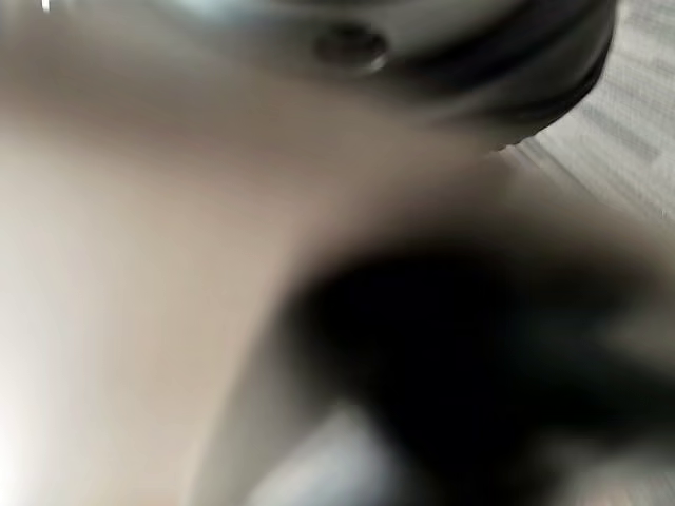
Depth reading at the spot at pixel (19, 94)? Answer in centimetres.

16.6 centimeters.

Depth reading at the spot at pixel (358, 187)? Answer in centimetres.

16.8 centimeters.

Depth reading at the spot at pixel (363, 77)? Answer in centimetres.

13.6 centimeters.

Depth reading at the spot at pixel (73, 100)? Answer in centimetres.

15.4 centimeters.

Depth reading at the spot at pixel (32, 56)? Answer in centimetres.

14.4 centimeters.

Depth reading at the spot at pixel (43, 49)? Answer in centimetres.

14.3 centimeters.

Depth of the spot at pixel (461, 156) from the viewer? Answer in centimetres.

17.0 centimeters.

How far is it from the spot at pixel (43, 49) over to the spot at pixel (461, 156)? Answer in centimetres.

20.3 centimeters.

